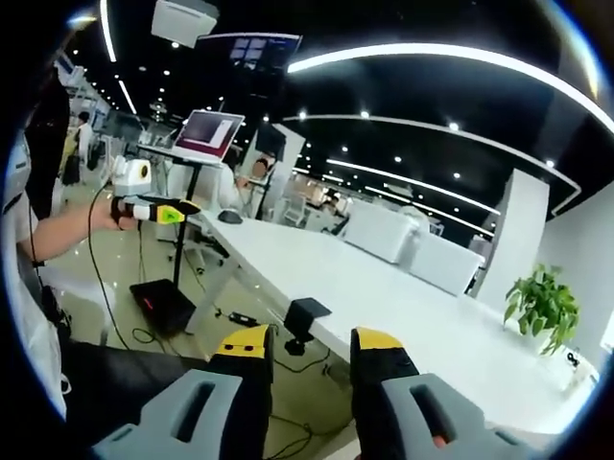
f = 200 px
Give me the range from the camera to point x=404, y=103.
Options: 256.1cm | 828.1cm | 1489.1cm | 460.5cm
256.1cm

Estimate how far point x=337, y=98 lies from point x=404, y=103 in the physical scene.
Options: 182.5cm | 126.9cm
126.9cm

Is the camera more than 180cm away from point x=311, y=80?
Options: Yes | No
Yes

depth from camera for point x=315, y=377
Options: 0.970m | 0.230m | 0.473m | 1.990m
0.970m

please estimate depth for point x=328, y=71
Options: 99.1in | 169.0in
99.1in

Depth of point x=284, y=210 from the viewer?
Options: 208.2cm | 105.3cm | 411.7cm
411.7cm

